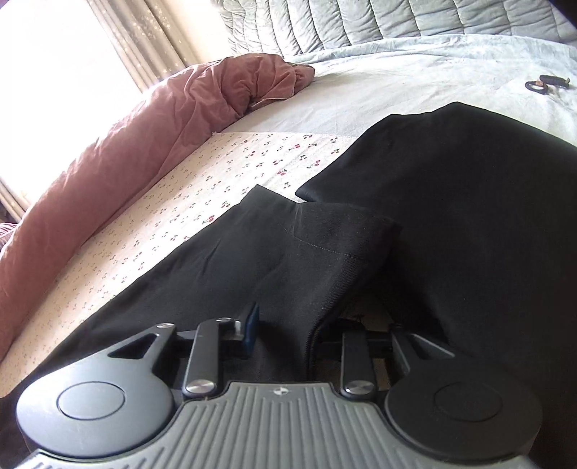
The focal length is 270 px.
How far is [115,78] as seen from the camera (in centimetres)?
161.7

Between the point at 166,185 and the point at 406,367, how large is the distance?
55.3cm

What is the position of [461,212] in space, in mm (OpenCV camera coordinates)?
(100, -20, 124)

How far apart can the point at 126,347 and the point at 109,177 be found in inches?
22.72

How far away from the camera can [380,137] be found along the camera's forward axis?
0.753 feet

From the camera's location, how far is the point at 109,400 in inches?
1.78

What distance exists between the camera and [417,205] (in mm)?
143

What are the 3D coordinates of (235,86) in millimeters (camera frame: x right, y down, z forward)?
(-118, -416, 597)

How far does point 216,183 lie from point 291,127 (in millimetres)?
154

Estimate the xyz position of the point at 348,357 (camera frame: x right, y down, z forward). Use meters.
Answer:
(0.019, 0.032, 0.071)

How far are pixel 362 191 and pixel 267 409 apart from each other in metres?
0.16

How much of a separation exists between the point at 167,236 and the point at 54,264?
396 millimetres

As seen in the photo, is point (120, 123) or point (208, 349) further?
point (120, 123)

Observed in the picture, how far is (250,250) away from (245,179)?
0.16m

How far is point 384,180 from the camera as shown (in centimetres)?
17.8

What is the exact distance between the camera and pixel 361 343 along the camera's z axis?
3.14 inches

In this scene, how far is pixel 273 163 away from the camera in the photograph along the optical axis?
34.1 centimetres

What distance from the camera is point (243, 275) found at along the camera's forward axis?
0.20 m

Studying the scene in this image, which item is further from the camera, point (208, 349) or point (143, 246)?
point (143, 246)

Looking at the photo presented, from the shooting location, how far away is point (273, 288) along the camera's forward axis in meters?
0.17

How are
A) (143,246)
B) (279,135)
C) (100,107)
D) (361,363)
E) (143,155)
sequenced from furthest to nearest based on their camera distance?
(100,107) > (143,155) > (279,135) > (143,246) > (361,363)

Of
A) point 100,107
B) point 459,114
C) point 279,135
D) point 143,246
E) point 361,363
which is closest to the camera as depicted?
point 361,363

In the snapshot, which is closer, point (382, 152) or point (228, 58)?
point (382, 152)
